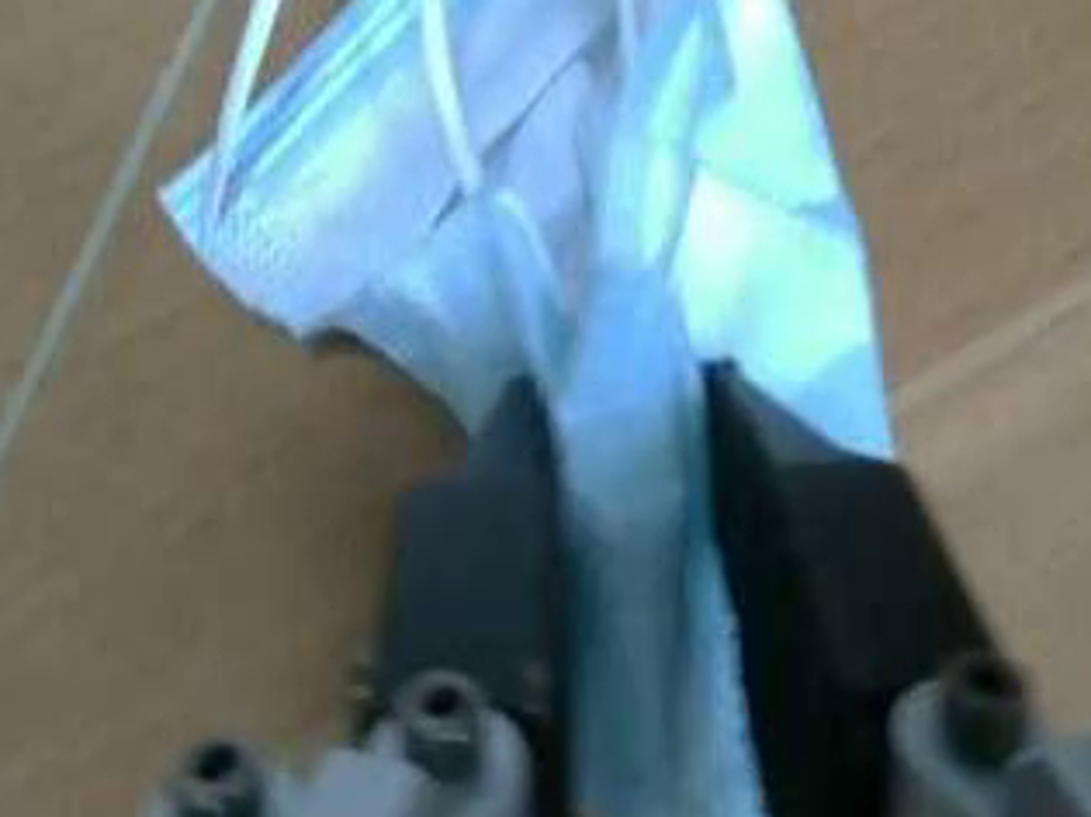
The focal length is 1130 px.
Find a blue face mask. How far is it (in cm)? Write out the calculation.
Position in the image: (542, 160)
Endpoints: (245, 301), (859, 252)
Size in pixels = √((859 - 245)² + (301 - 252)²) = 616 px
Actual size ≈ 8.8 cm
Distance from the camera = focal length · actual size / size in pixels = 1130 · 8.8 / 616 = 16.1 cm
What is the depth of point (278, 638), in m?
0.154
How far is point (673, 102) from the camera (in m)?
0.147
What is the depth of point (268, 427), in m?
0.164
